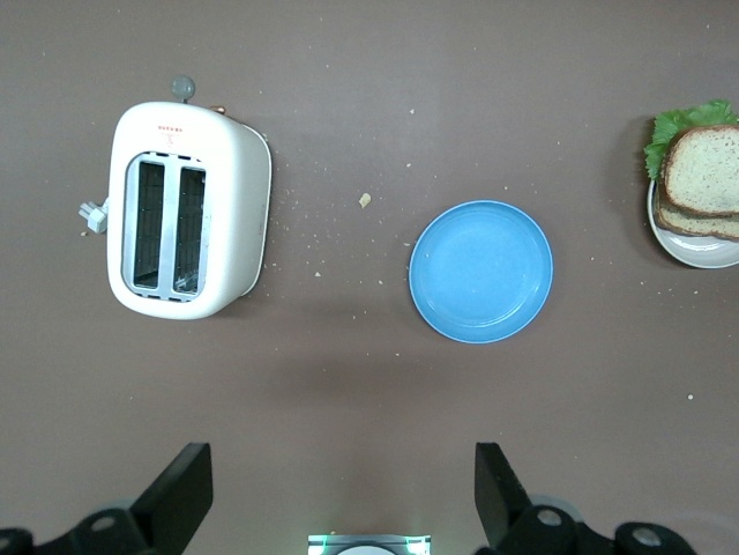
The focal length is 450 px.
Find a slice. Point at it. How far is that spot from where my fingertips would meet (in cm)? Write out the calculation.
Where the fingertips would meet: pixel (345, 451), depth ≈ 16.4 cm
Slice: pixel (699, 179), depth ≈ 56.5 cm
Forward = object depth - fingertip depth = 56.5 - 16.4 = 40.1 cm
Right of the fingertips ≈ 42.6 cm
Down from the fingertips ≈ -19.3 cm
Distance = √(forward² + right² + down²) = √(40.1² + 42.6² + (-19.3)²) = 61.6 cm
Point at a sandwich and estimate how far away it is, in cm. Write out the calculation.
Position in the image: (691, 153)
Edges: (691, 109), (691, 235)
Size in the image = 235 - 109 = 126 px
True size ≈ 16.3 cm
Distance = focal length · true size / size in the image = 450 · 16.3 / 126 = 58.2 cm
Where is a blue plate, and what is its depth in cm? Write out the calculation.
Position in the image: (480, 260)
Edges: (429, 323), (533, 219)
Size in the image = √((533 - 429)² + (323 - 219)²) = 147 px
True size ≈ 20.0 cm
Distance = focal length · true size / size in the image = 450 · 20.0 / 147 = 61.2 cm
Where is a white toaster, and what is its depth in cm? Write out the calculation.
Position in the image: (191, 170)
Edges: (177, 319), (196, 107)
Size in the image = √((196 - 177)² + (319 - 107)²) = 213 px
True size ≈ 21.7 cm
Distance = focal length · true size / size in the image = 450 · 21.7 / 213 = 45.8 cm
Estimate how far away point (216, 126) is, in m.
0.44
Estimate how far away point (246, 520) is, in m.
0.70
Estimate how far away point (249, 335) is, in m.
0.65
